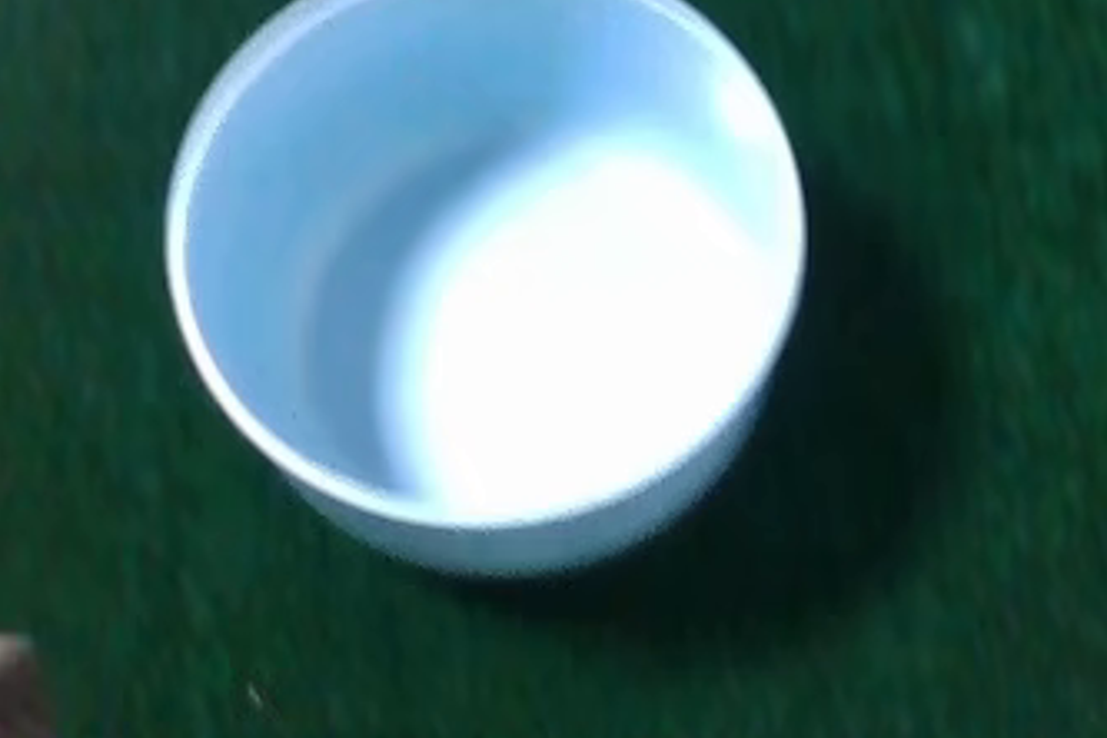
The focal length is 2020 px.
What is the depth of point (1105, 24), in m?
0.457
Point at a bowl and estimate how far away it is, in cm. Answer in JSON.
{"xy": [483, 217], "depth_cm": 42.7}
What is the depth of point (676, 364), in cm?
41.5
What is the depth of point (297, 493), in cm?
40.2
